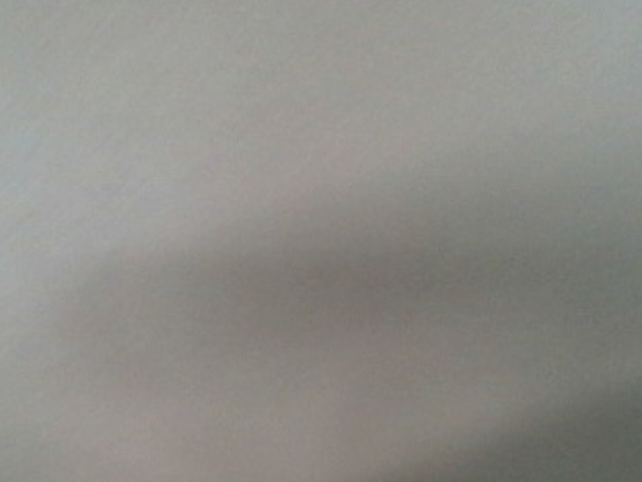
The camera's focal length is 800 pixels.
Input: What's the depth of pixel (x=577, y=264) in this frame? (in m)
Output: 0.185 m
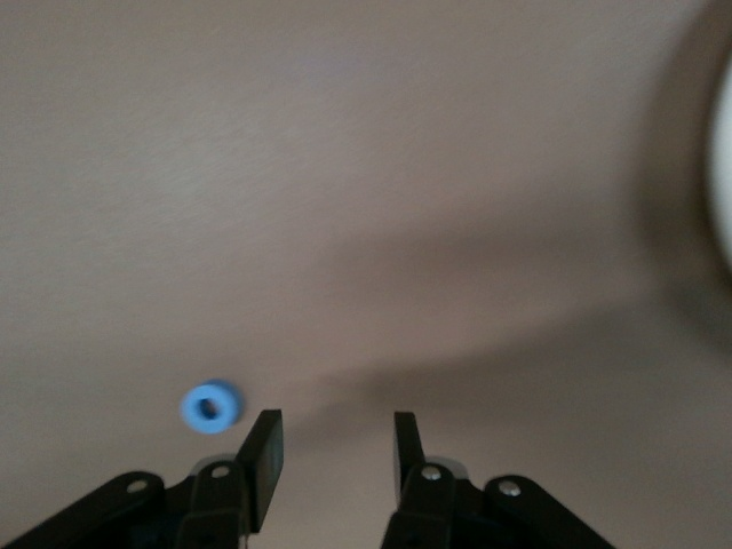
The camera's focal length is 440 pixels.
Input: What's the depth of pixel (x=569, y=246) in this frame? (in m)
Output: 0.194 m
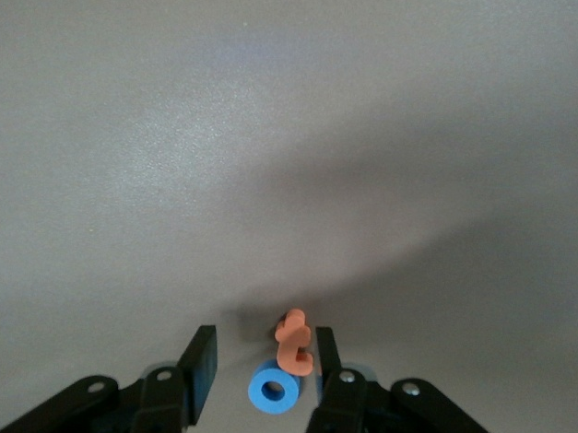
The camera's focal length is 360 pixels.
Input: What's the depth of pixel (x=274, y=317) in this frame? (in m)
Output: 0.176 m
